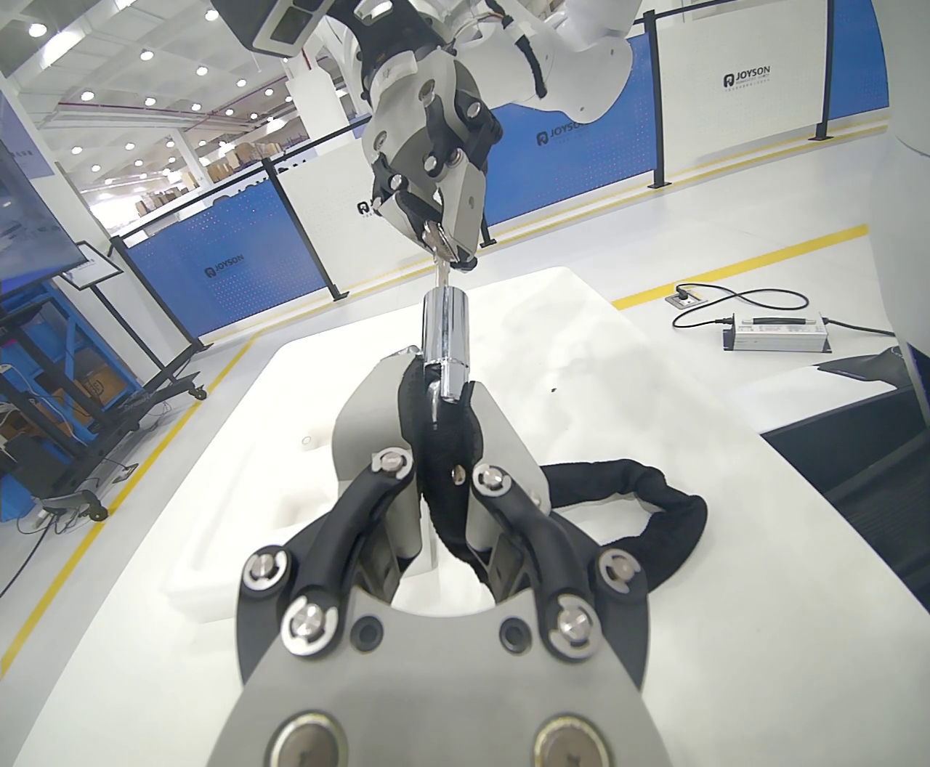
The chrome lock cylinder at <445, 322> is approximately 17 millimetres in width.
